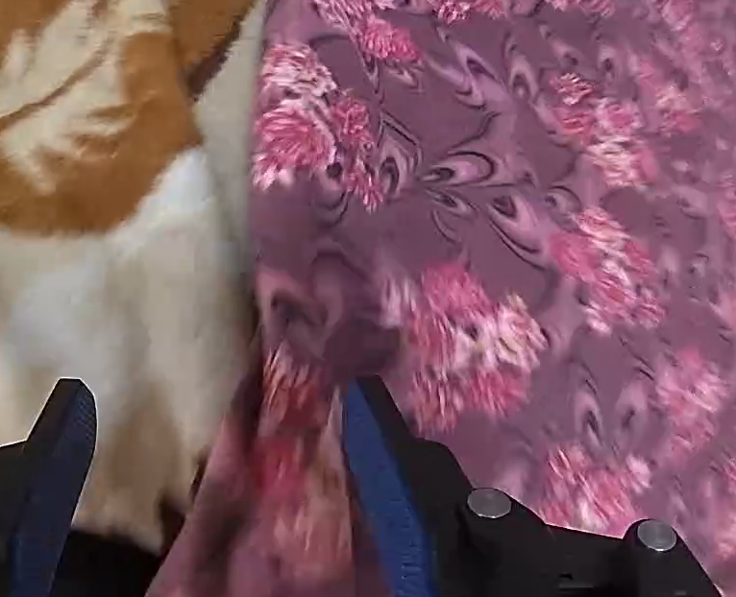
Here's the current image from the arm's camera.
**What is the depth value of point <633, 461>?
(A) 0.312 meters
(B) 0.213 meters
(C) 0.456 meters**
(B)

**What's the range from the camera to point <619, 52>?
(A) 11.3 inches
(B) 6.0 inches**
(A)

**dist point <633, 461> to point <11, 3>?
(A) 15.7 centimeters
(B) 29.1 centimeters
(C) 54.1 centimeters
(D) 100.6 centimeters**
(B)

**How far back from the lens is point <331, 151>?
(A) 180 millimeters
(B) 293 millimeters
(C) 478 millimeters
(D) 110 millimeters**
(A)

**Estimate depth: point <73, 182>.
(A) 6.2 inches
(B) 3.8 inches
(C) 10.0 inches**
(A)

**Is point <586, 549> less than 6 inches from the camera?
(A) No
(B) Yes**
(B)

